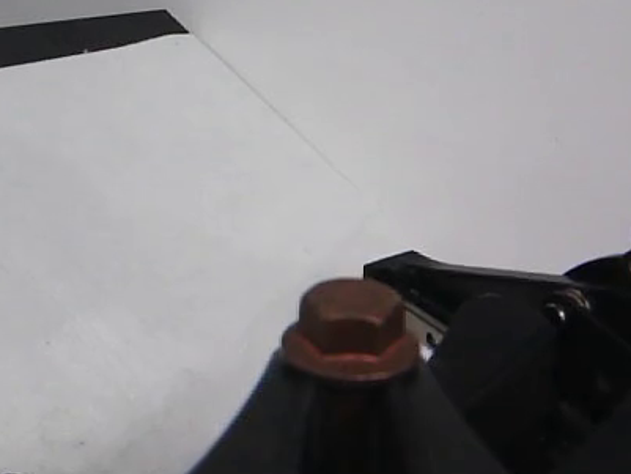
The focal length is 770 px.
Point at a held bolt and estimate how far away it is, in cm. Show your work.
Pixel: (353, 325)
Edges: (288, 329), (408, 329)
Span in the image = 408 − 288 = 120 px
Actual span ≈ 1.7 cm
Distance = focal length × actual span / span in the image = 770 × 1.7 / 120 = 10.9 cm
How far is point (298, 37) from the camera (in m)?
0.780
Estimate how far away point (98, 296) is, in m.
0.521
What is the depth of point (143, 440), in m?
0.467
